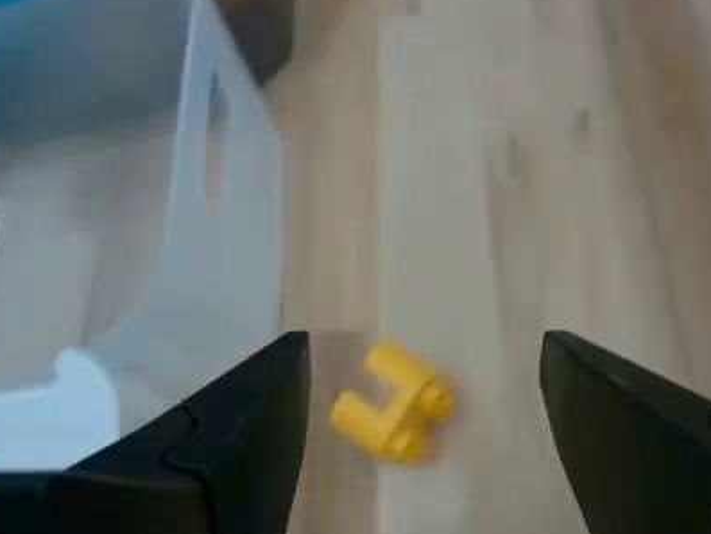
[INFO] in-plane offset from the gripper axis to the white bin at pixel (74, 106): Left 15.4cm, then up 3.0cm
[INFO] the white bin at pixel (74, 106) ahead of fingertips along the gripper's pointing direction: 18.0cm
